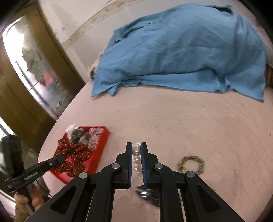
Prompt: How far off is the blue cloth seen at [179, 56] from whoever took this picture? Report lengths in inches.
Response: ~13 in

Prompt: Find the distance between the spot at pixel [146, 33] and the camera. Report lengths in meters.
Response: ~0.43 m

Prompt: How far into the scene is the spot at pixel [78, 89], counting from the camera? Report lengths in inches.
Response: ~44 in

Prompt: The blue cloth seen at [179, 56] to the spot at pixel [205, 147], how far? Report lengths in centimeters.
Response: ~34 cm

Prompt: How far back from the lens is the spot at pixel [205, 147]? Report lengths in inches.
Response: ~8 in

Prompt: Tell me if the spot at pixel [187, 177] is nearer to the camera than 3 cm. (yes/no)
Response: no

